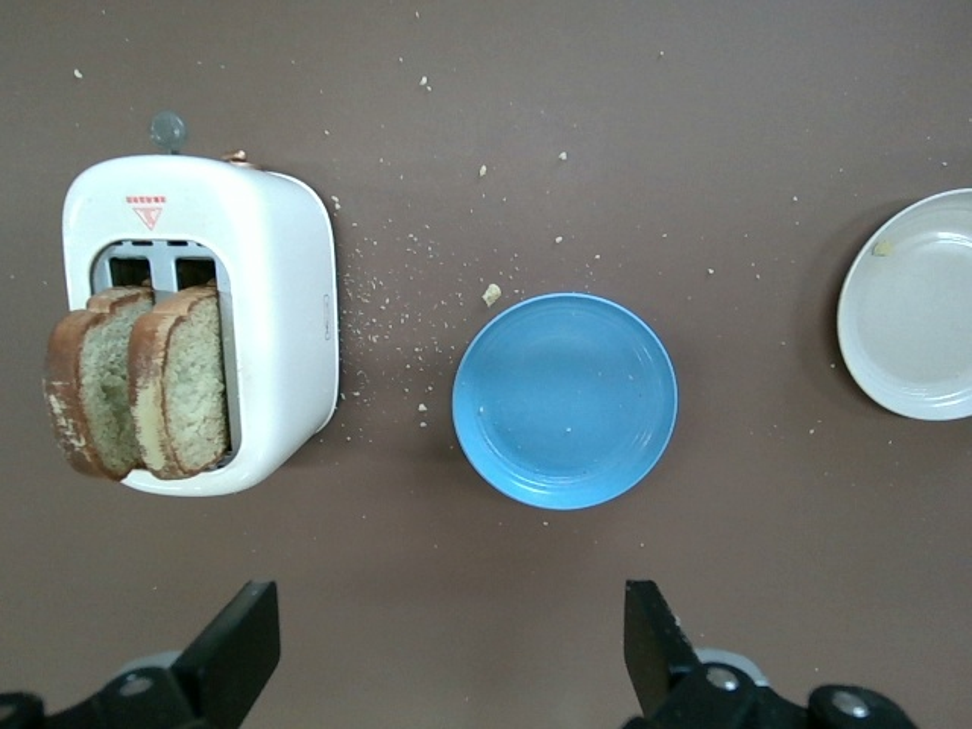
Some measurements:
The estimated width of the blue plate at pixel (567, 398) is 20.0cm.
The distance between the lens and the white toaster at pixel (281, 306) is 38.9cm.
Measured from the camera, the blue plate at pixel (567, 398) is 53.8cm away.
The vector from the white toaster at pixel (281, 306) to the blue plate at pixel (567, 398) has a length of 26.5cm.
